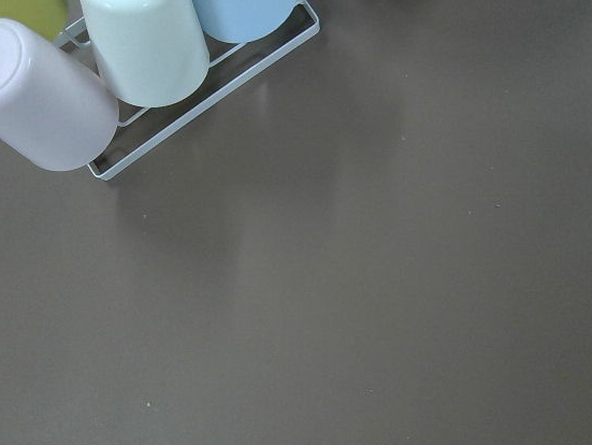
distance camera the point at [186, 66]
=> 31.9 cm
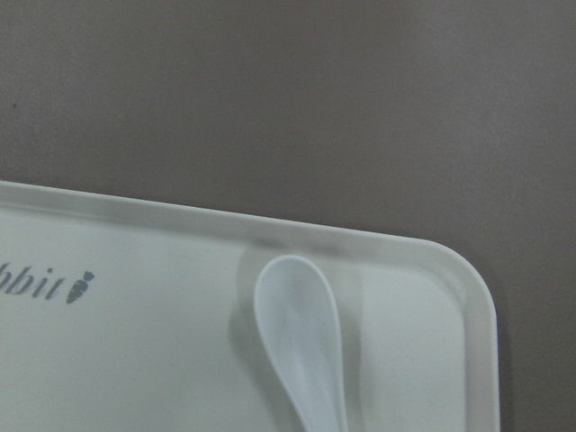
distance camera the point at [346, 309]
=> 20.0 cm
